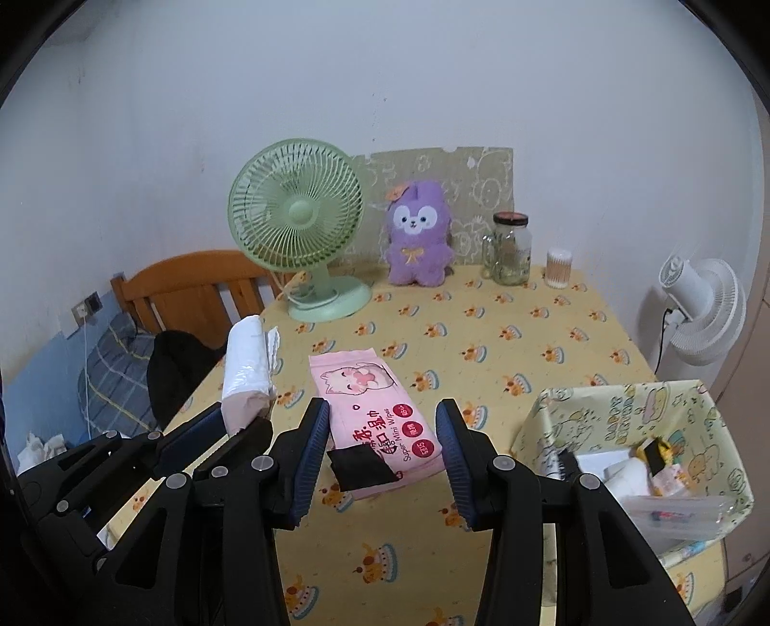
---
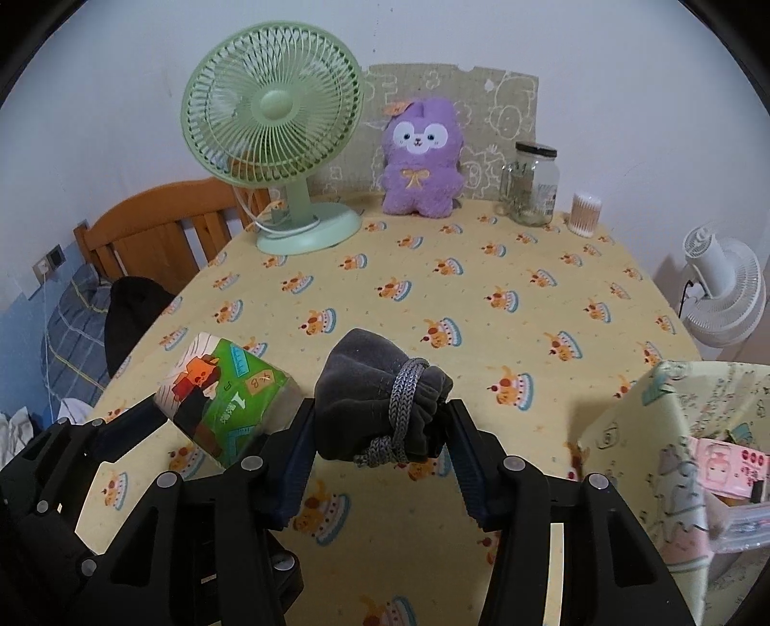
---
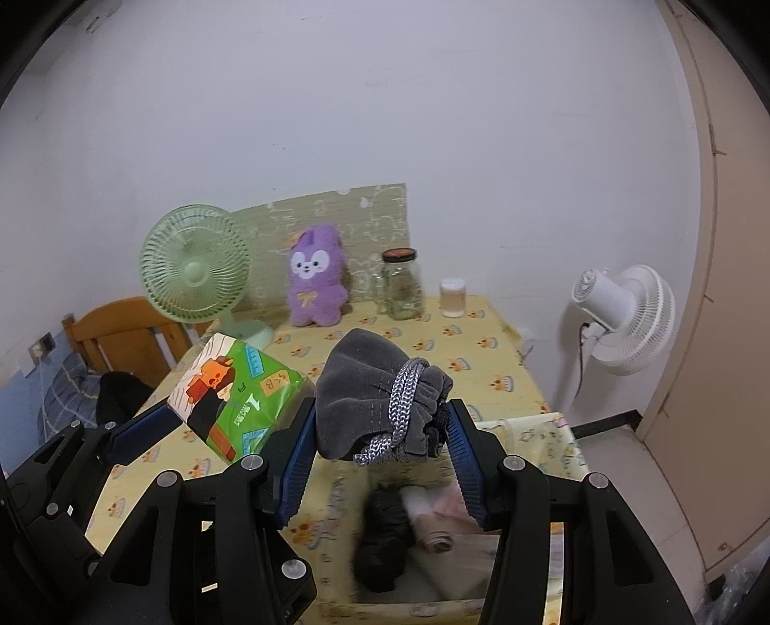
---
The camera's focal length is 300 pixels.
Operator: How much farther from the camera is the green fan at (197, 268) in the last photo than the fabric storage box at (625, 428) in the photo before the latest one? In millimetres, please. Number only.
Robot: 303
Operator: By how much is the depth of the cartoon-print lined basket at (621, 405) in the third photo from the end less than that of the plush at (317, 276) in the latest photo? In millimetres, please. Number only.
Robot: 422
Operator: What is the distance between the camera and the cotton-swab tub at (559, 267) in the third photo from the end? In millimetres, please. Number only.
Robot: 510
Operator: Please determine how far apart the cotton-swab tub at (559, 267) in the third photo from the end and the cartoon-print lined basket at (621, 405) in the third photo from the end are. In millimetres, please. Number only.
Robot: 406
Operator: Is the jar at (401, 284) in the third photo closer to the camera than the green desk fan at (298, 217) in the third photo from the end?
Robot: no
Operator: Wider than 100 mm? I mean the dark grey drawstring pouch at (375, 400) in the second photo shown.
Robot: no
